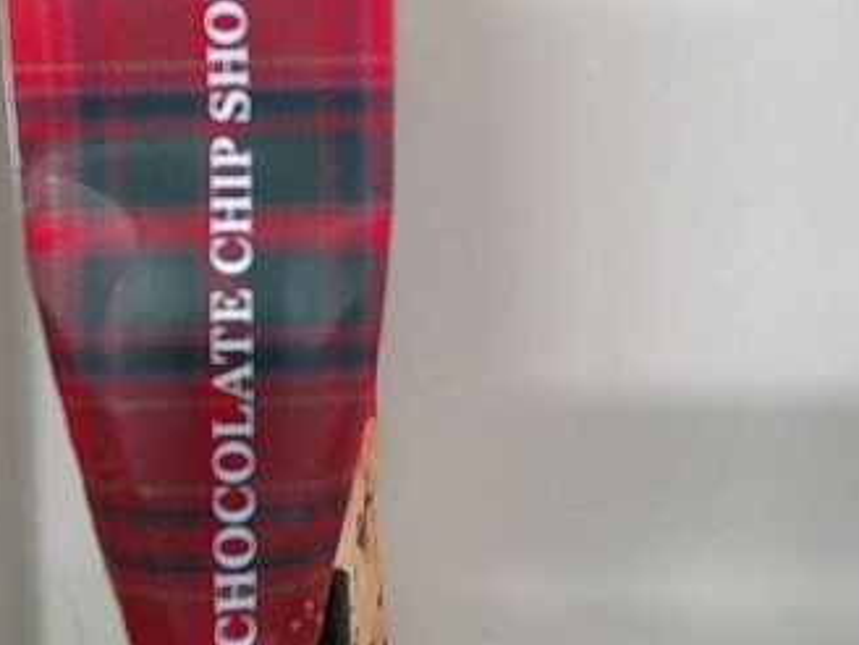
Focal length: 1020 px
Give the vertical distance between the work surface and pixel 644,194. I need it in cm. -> 0.0 centimeters.
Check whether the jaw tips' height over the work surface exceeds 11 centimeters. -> No.
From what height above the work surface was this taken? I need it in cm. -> 19.9 centimeters.
